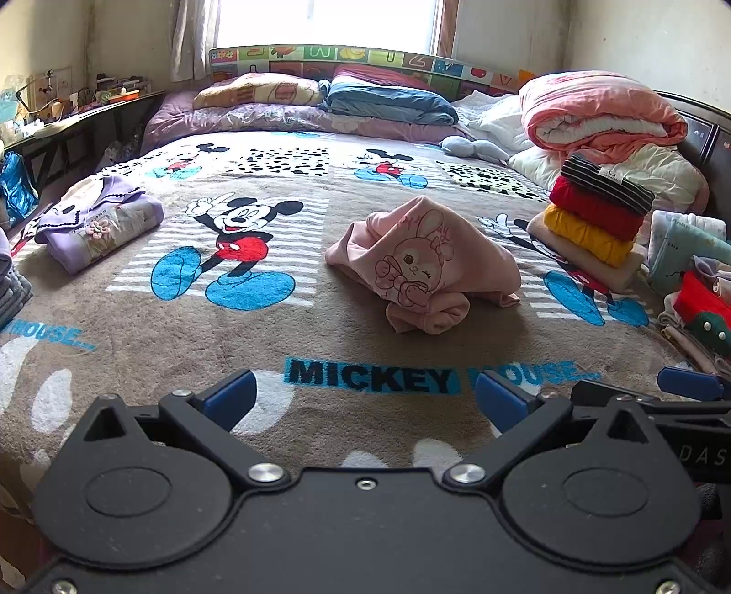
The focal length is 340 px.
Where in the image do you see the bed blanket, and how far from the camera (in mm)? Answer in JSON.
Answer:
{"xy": [137, 347], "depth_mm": 307}

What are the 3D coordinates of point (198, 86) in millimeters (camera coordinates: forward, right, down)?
(1427, -913, -1125)

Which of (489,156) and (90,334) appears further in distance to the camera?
(489,156)

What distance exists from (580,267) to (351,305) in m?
0.46

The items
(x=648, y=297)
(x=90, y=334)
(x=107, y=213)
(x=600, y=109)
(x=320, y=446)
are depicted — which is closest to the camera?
(x=320, y=446)

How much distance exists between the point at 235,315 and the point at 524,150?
1.32 meters

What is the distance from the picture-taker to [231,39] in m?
1.37

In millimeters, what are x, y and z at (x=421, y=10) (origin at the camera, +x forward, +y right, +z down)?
(1415, 305, -1612)

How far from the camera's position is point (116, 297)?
36.3 cm

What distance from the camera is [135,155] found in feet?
4.24

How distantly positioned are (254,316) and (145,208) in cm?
34.0

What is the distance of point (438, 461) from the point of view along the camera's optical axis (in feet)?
0.85

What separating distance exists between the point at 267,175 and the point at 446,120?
903 millimetres

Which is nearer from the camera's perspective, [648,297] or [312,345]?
[312,345]

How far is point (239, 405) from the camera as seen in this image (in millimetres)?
120

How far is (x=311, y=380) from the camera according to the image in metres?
0.31

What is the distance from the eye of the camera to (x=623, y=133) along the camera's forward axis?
750 millimetres

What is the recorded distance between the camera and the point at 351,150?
1.03m
